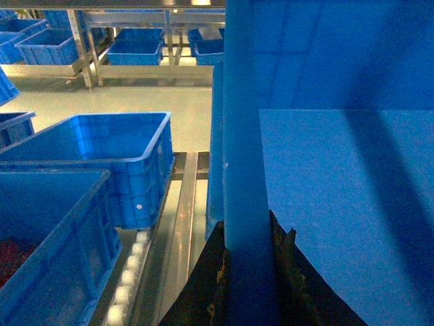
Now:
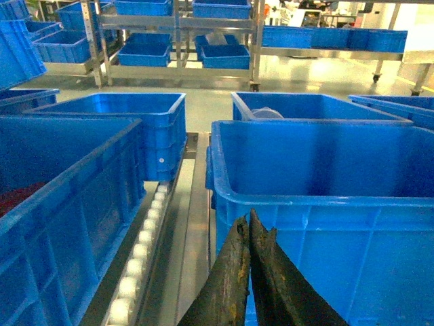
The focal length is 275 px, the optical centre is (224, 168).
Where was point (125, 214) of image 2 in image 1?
[90, 291]
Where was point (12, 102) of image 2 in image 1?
out of view
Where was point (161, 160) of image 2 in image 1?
[139, 207]
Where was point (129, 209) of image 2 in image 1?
[99, 277]
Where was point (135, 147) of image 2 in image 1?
[103, 205]
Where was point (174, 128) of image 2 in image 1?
[153, 167]
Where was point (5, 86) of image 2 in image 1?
out of view
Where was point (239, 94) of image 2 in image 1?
hidden
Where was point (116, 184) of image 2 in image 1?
[77, 263]
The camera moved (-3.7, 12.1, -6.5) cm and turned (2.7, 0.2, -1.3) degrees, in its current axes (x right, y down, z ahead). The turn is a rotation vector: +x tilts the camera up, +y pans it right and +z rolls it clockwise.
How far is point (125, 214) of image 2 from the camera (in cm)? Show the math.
In image 1: (90, 291)
Lens distortion: small
Corrected for the turn = (90, 291) rotated by (-2.7, -0.2, 1.3) degrees = (83, 304)
Parallax in y = 304 - 214 = 90 px
Pixels from centre = 304 - 168 = 136 px
Depth = (focal length * move down - pixels from centre * move ahead) / parallax = (275 * 12.1 - 136 * (-6.5)) / 90 = (3327.5 - (-884)) / 90 = 4211.5 / 90 = 46.8 cm
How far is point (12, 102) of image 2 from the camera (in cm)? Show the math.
In image 1: out of view, so can't triangulate
Depth: about 73.6 cm
